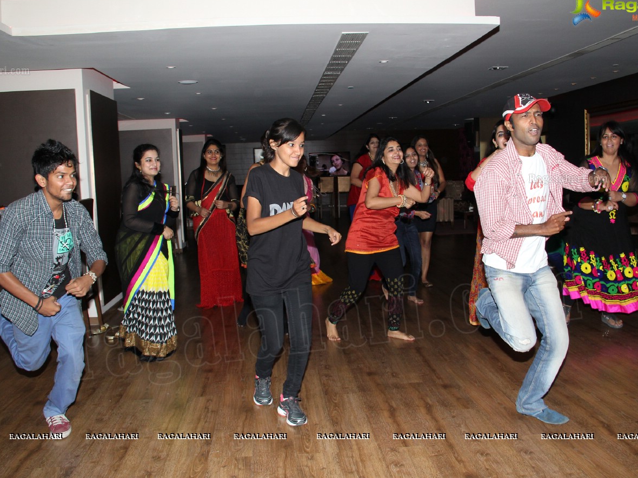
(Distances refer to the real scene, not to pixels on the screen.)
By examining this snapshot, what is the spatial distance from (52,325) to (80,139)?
2782 millimetres

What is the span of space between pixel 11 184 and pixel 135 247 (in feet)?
7.01

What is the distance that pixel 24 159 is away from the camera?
5.15m

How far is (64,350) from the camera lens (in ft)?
9.26

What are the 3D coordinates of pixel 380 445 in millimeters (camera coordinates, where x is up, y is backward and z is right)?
(-1027, -2729, 307)

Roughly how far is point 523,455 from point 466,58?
190 inches

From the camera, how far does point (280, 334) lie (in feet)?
9.45

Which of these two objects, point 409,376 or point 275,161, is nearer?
point 275,161

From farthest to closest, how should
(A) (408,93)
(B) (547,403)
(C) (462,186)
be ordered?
(C) (462,186), (A) (408,93), (B) (547,403)

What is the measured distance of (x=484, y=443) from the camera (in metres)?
2.71

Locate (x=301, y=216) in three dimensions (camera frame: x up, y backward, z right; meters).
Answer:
(0.11, -2.65, -0.08)

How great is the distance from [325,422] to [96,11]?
11.0 ft

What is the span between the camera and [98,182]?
5.29m

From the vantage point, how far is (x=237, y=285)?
229 inches

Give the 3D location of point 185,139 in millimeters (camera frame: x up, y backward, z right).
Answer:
(2665, -14766, -3551)

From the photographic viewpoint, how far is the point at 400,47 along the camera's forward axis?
488 centimetres

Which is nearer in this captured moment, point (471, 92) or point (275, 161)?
point (275, 161)

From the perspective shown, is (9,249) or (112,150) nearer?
(9,249)

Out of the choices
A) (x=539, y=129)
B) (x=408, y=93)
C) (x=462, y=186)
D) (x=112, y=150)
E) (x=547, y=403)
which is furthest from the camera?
(x=462, y=186)

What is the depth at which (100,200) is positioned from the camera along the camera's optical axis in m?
5.31

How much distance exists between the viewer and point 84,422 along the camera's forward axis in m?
3.09

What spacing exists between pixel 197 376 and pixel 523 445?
6.96 feet

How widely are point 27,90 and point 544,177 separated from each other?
4619mm
